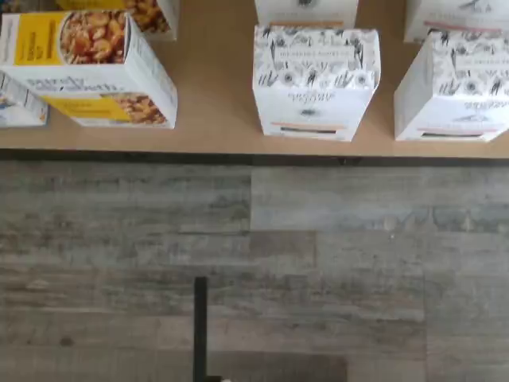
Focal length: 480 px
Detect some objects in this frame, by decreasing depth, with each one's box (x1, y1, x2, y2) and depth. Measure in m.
- yellow and white granola box: [0, 11, 177, 128]; 0.474 m
- white patterned box: [253, 26, 381, 141]; 0.469 m
- white patterned box: [394, 32, 509, 142]; 0.461 m

